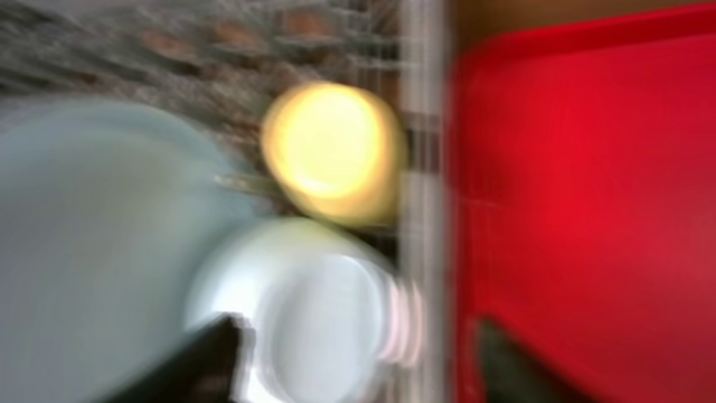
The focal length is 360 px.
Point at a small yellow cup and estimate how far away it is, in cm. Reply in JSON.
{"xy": [332, 151], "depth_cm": 16.9}
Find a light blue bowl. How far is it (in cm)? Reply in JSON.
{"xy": [112, 235], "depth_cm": 25.2}
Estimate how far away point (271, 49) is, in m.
0.269
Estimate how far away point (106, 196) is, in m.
0.249
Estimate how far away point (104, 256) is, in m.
0.251
